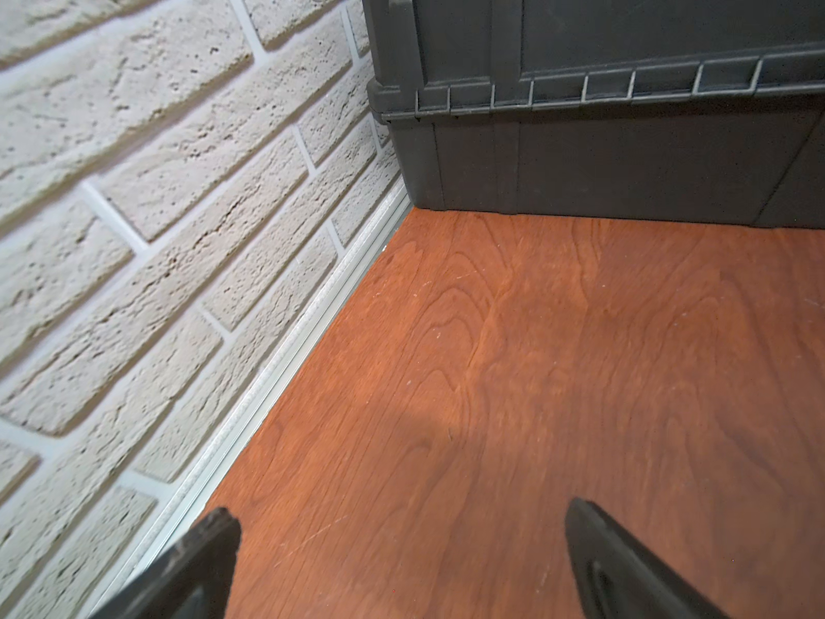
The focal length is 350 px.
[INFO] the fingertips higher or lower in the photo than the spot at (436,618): higher
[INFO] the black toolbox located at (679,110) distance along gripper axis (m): 0.186
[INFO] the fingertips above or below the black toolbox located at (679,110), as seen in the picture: below
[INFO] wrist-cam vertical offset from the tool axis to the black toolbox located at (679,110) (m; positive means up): 0.098
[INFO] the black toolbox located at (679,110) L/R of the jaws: right
